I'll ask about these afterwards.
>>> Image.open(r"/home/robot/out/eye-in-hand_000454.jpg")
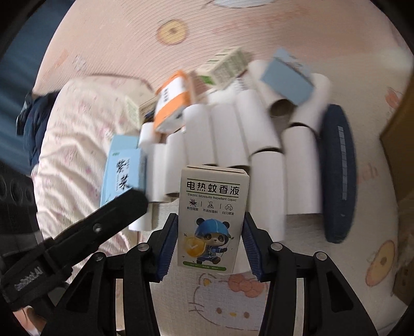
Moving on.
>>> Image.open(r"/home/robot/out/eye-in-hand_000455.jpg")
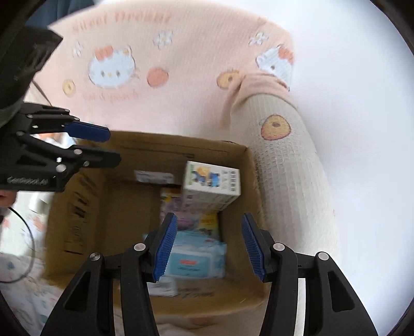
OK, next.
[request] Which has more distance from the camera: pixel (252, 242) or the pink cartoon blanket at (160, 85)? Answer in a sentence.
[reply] Seen from the camera, of the pink cartoon blanket at (160, 85) and pixel (252, 242) the further one is the pink cartoon blanket at (160, 85).
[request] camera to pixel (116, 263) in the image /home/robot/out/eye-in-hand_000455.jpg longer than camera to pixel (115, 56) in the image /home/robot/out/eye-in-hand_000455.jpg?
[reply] No
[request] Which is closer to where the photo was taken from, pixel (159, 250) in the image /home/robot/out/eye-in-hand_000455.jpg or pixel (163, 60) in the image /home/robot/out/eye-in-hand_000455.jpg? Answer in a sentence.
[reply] Of pixel (163, 60) in the image /home/robot/out/eye-in-hand_000455.jpg and pixel (159, 250) in the image /home/robot/out/eye-in-hand_000455.jpg, the one nearer the lens is pixel (159, 250) in the image /home/robot/out/eye-in-hand_000455.jpg.
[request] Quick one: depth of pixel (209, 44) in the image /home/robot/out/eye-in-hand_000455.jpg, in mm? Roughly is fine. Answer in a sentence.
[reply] Measured from the camera, pixel (209, 44) in the image /home/robot/out/eye-in-hand_000455.jpg is 339 millimeters away.
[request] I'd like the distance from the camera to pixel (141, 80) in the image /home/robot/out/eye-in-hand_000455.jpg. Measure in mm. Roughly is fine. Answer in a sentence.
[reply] The camera is separated from pixel (141, 80) in the image /home/robot/out/eye-in-hand_000455.jpg by 411 millimeters.
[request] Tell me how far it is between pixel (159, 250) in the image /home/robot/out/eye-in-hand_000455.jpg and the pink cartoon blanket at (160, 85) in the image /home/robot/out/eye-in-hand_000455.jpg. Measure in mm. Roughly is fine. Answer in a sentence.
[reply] The 3D distance between pixel (159, 250) in the image /home/robot/out/eye-in-hand_000455.jpg and the pink cartoon blanket at (160, 85) in the image /home/robot/out/eye-in-hand_000455.jpg comes to 491 millimeters.
